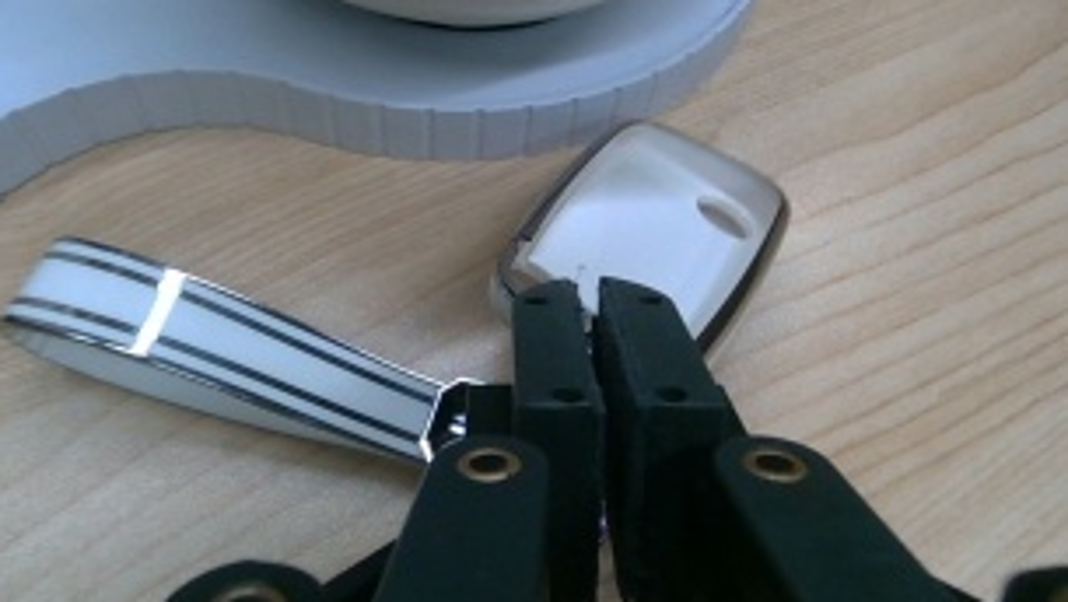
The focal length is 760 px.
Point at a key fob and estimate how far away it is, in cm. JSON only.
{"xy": [646, 232], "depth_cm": 14.2}
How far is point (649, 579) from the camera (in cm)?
8.2
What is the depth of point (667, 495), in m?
0.080
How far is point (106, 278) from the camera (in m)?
0.118
